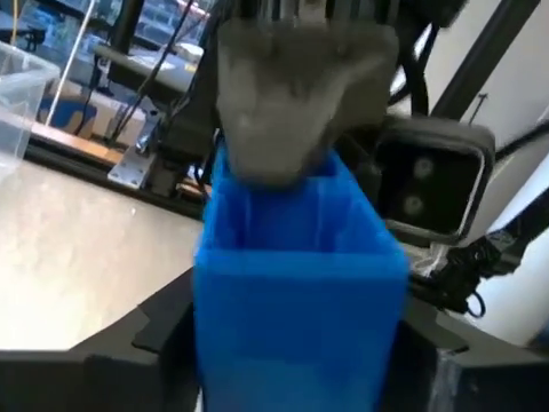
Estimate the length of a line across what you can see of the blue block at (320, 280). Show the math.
Real size ≈ 3.4 cm
Edge pixels: (195, 280), (406, 280)
Apparent size = 406 − 195 = 211 px
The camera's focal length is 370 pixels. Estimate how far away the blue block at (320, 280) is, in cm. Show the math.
Depth = focal length × real size / apparent size = 370 × 3.4 / 211 = 6.0 cm
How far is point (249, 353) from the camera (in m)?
0.066
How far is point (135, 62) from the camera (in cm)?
86.9
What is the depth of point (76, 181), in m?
0.550
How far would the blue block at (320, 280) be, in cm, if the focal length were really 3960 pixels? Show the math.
Depth = focal length × real size / apparent size = 3960 × 3.4 / 211 = 63.8 cm
